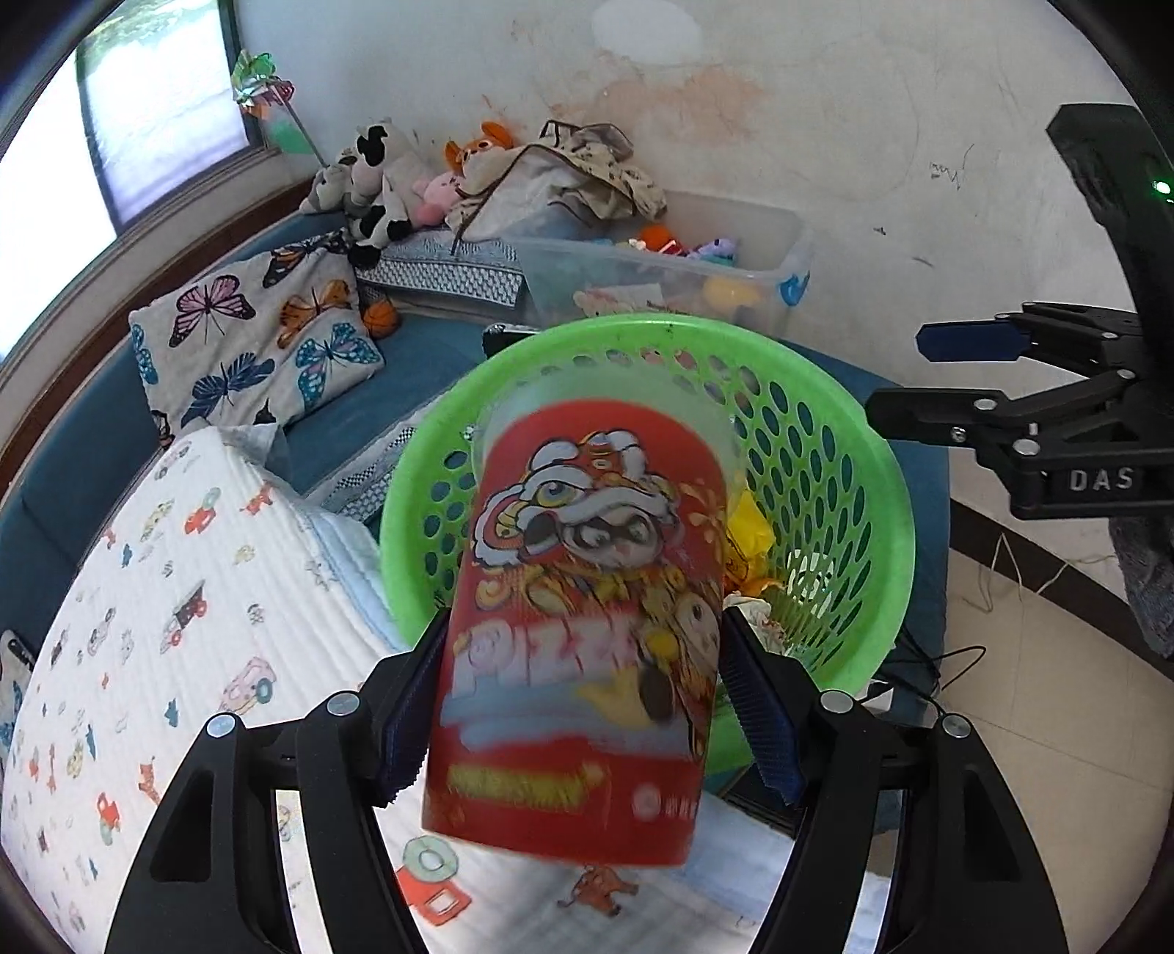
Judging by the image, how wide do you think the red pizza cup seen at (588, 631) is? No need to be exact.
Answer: Approximately 2 inches.
